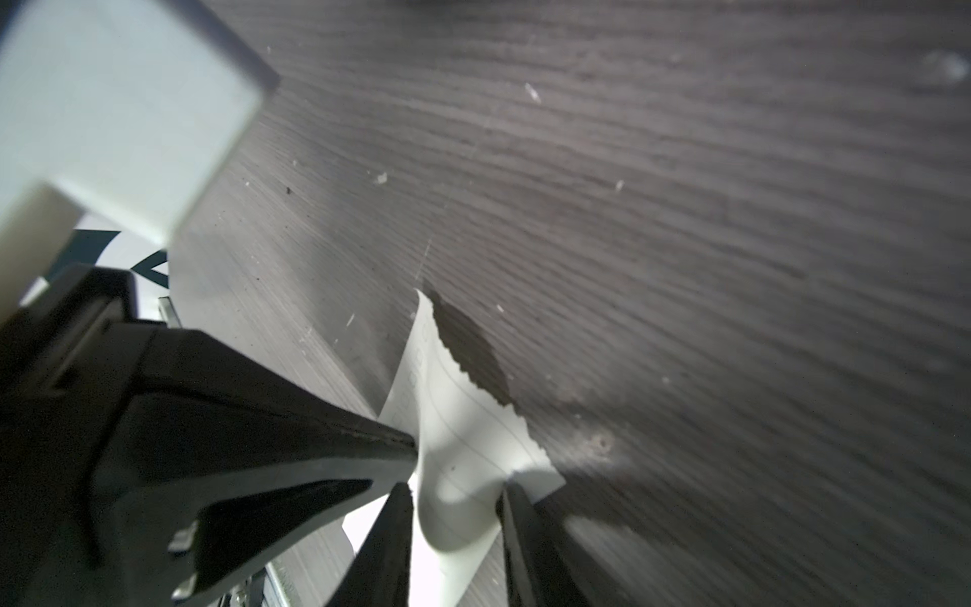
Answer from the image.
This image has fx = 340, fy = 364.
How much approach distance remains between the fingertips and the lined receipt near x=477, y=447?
11 millimetres.
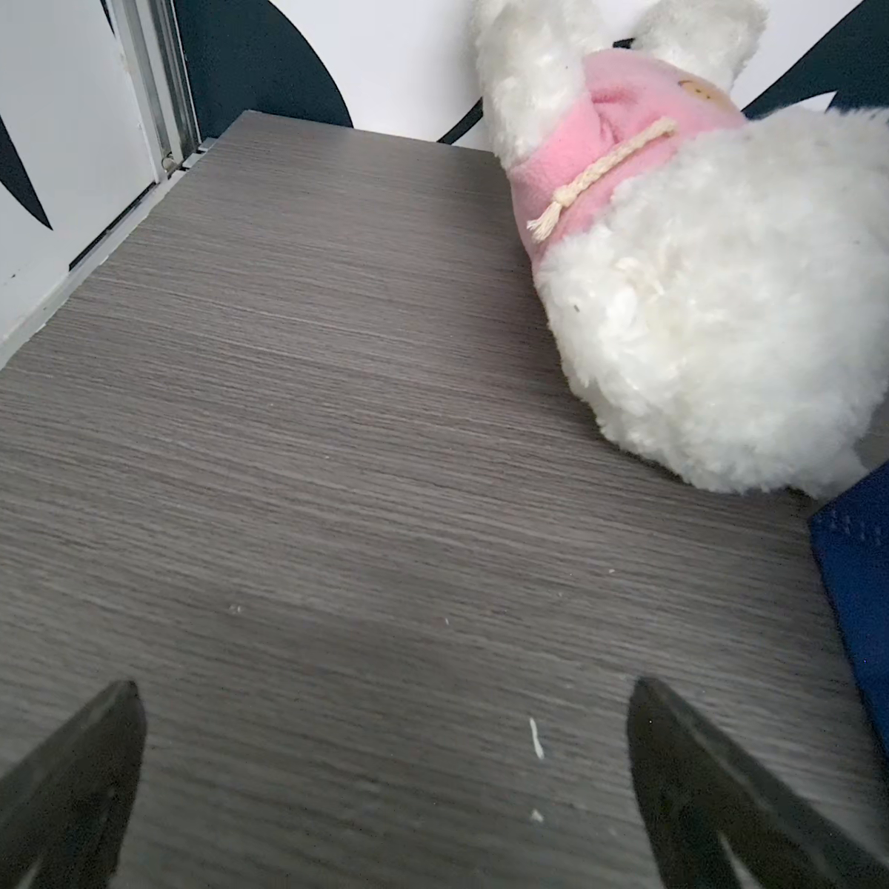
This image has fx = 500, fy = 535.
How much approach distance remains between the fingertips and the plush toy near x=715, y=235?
94 millimetres.
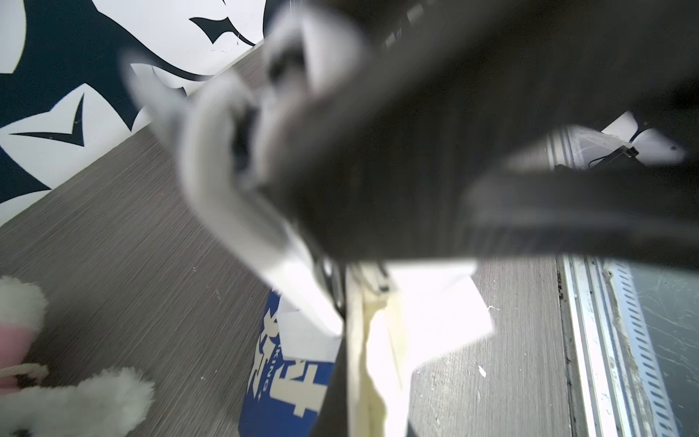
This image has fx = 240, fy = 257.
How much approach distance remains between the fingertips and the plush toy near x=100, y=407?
46 millimetres.
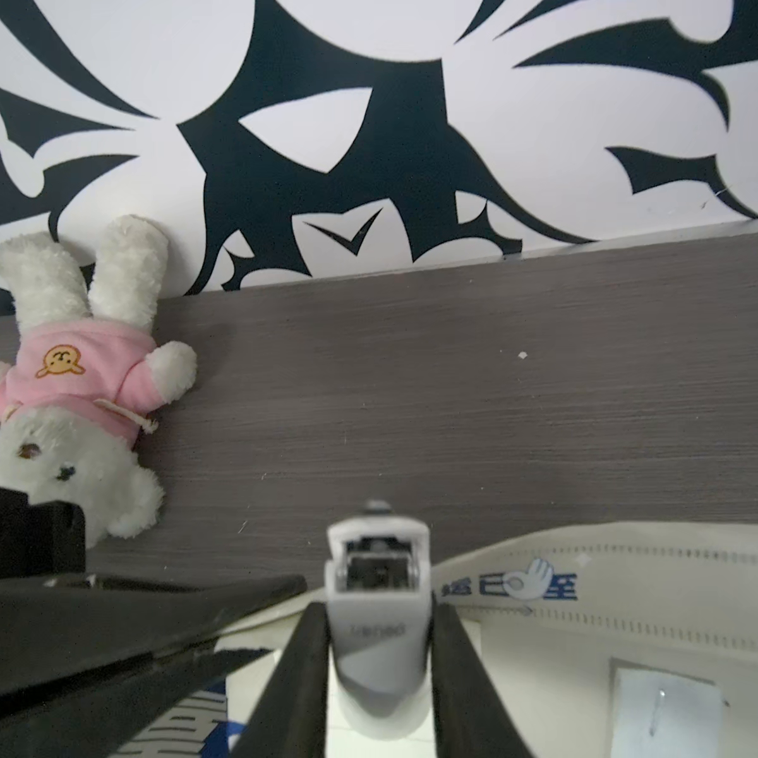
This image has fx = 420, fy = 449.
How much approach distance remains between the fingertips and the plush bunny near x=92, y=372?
292 millimetres.
